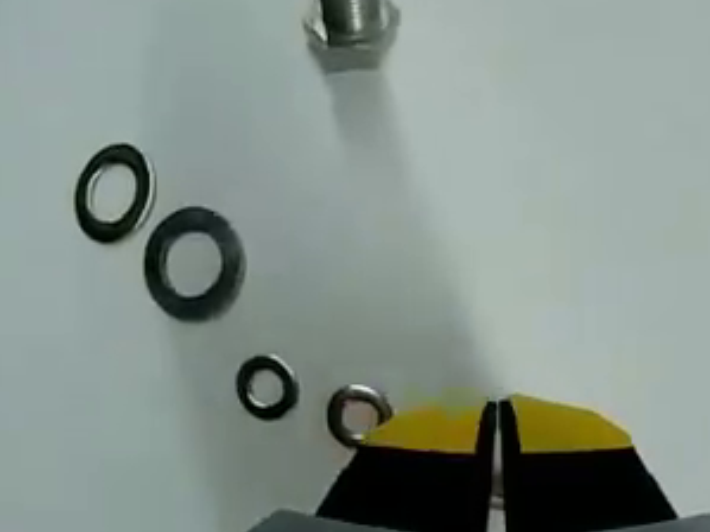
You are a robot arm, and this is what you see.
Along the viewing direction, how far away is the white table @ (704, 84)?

0.152 metres

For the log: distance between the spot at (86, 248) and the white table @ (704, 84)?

0.242 metres

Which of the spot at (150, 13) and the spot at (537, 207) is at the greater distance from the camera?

the spot at (150, 13)

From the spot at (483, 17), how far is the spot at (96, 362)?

0.187 metres

